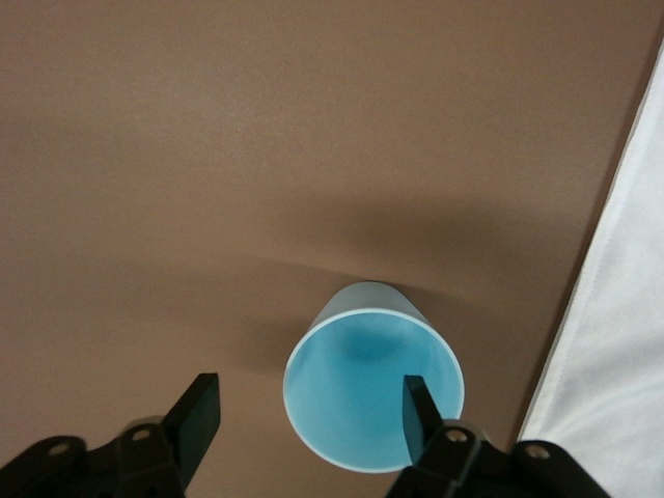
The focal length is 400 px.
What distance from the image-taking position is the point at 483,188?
227 mm

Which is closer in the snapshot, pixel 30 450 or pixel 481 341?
pixel 30 450

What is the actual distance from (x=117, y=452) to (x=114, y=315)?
16.8cm

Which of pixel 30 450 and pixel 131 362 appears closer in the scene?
pixel 30 450

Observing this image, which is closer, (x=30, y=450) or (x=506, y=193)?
(x=30, y=450)

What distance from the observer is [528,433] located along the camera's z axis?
25.4cm

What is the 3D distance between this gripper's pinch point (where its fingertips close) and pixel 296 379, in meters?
0.02

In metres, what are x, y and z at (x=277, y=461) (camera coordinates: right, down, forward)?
(-0.038, 0.138, 0.266)

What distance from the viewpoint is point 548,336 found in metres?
0.24

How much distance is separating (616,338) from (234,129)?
0.26m

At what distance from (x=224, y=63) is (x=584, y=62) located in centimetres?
19.4

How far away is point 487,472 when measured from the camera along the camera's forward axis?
0.336 ft

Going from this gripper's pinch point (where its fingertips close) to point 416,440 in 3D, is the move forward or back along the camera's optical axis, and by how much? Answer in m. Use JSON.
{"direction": "back", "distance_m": 0.036}

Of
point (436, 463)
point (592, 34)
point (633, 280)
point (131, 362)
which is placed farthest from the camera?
point (131, 362)

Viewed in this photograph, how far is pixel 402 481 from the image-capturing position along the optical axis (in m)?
0.09

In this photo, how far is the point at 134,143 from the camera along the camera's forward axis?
0.23 metres

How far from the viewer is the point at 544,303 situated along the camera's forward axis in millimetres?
238

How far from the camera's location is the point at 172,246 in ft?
0.79

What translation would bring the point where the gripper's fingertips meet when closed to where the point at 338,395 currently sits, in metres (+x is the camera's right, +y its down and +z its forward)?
(0.012, 0.012, 0.045)

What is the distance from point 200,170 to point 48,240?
0.11 m

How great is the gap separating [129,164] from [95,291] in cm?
8.2

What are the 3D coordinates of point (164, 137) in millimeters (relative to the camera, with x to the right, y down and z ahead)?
(-98, -66, 229)

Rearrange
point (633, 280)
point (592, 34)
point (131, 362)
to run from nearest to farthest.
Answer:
point (592, 34), point (633, 280), point (131, 362)

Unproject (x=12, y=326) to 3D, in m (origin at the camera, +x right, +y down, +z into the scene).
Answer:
(-0.206, 0.047, 0.255)

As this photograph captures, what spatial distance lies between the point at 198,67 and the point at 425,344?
0.20 metres

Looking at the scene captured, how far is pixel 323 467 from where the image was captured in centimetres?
26.5

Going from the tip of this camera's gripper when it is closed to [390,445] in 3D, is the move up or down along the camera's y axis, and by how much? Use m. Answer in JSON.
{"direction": "down", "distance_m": 0.024}
